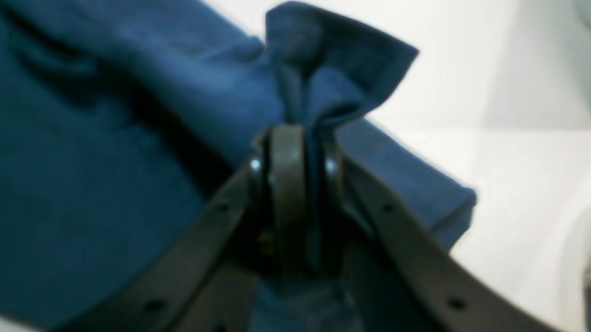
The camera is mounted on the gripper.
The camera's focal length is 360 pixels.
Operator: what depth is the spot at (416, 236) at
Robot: The spot at (416, 236) sits about 2.8 inches away.
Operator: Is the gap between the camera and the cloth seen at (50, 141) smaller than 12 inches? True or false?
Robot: True.
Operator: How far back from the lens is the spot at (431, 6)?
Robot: That's 12.2 inches.
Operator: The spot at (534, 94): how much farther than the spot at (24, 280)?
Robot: 5.8 inches behind.
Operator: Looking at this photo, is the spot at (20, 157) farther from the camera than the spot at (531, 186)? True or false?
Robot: False.
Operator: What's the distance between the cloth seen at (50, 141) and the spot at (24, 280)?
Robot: About 2.9 inches, straight-line.
